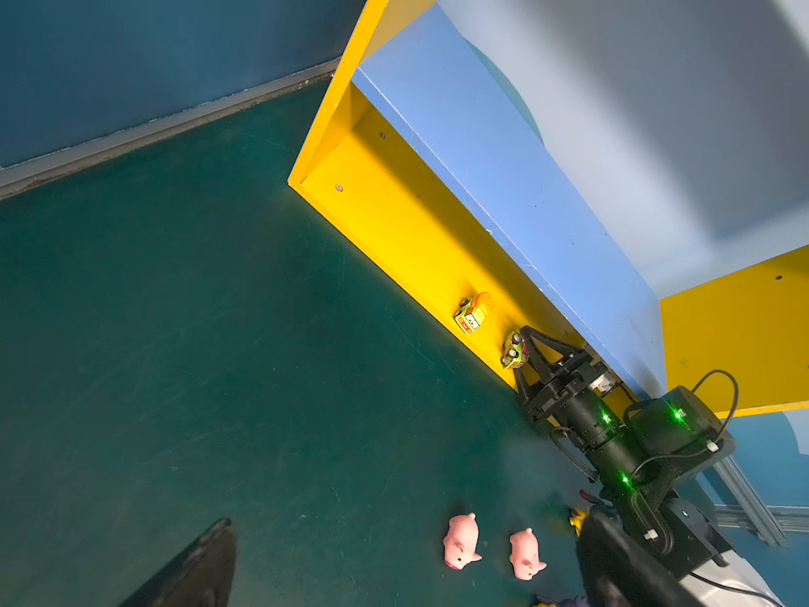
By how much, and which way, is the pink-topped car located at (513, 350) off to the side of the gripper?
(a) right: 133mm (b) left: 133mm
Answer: (a)
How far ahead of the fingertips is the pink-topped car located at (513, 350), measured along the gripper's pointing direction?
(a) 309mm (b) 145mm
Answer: (a)
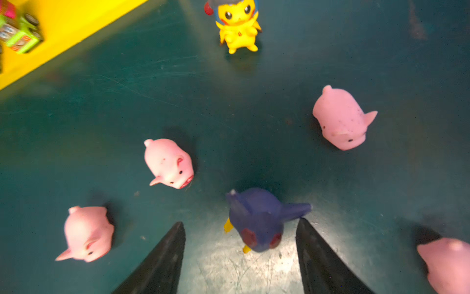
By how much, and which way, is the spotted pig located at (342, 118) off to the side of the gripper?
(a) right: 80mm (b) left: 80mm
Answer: (a)
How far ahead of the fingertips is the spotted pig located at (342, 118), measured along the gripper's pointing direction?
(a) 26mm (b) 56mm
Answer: (b)
